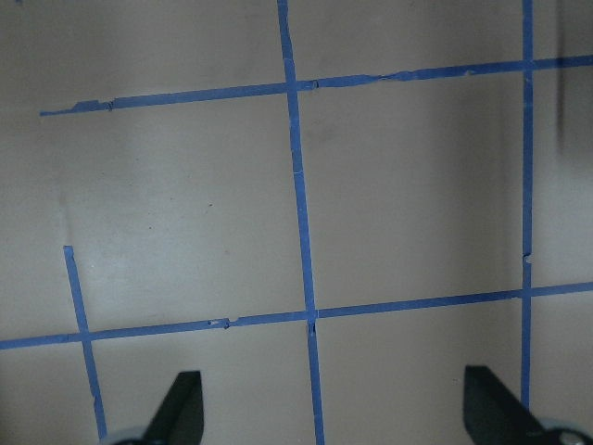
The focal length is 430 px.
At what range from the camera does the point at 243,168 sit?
0.44 metres

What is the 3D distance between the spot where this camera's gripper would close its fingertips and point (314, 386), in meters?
0.35

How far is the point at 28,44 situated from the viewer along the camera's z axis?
41.2 centimetres

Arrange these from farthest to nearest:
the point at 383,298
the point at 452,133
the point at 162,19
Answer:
the point at 383,298, the point at 452,133, the point at 162,19

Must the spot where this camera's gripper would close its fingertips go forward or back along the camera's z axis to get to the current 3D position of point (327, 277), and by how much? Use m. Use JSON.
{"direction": "forward", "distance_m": 0.304}

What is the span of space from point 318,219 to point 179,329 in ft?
0.64

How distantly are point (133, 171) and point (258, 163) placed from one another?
126 millimetres

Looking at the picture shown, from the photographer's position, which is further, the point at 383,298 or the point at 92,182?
the point at 383,298

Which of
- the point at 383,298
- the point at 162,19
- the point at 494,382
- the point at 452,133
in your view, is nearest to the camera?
the point at 494,382

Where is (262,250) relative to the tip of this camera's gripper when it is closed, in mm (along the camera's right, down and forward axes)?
(-50, -28, 297)

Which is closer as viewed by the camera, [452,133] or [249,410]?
[452,133]

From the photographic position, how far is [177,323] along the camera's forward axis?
1.537 feet

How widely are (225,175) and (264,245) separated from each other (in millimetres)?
83

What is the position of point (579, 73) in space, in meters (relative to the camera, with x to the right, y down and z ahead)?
(0.284, -0.150, 0.433)

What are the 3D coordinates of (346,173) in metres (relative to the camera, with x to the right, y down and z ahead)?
(0.050, -0.050, 0.445)

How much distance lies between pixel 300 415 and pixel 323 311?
129 mm

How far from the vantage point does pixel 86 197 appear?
1.445 ft

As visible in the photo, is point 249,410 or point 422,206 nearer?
point 422,206

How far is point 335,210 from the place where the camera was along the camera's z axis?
452 millimetres

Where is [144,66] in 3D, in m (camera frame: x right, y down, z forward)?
(-0.150, -0.152, 0.419)

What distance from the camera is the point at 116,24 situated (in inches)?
16.20

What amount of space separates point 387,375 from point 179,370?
0.767 feet

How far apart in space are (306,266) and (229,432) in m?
0.22

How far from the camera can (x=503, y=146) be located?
1.458ft

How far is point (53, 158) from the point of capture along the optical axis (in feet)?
1.42

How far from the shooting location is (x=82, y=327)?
46.5cm

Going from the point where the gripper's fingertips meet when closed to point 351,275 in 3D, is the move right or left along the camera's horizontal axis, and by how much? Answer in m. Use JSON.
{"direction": "right", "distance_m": 0.046}
